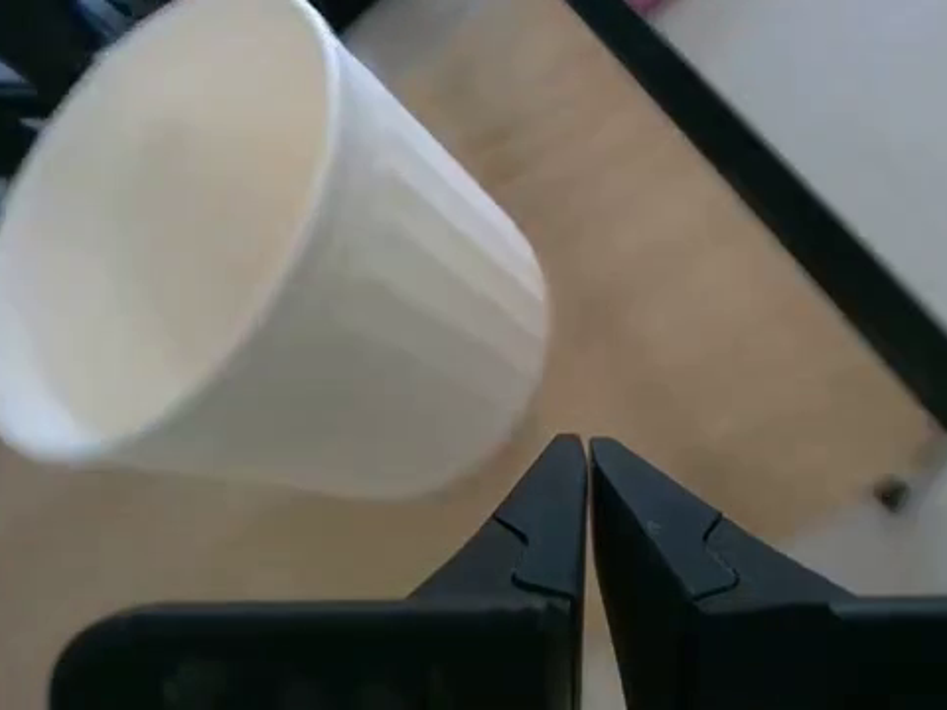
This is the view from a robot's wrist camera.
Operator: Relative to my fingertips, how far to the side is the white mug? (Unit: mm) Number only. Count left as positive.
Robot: 51
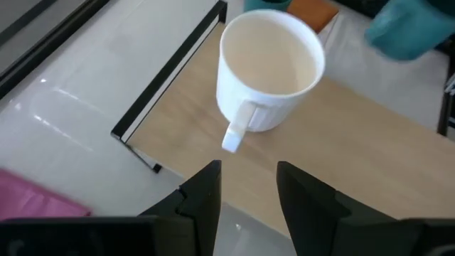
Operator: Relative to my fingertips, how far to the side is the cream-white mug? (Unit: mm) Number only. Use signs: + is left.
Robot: -22
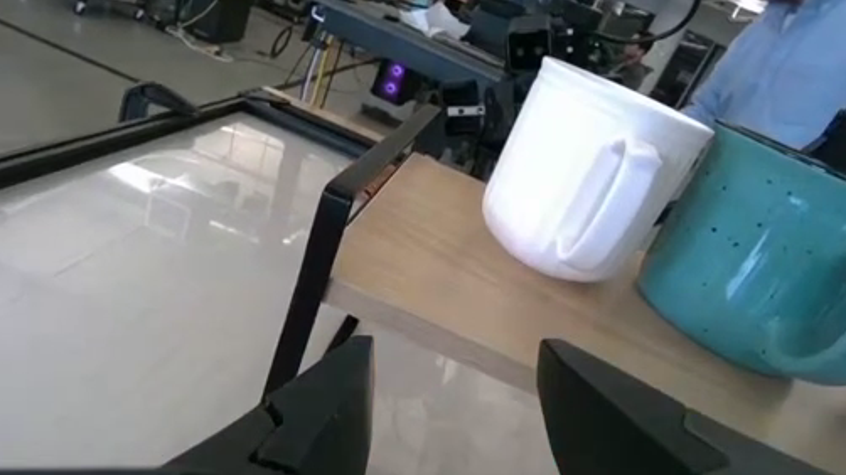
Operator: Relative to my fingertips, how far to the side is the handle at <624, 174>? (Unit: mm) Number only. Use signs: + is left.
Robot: -78
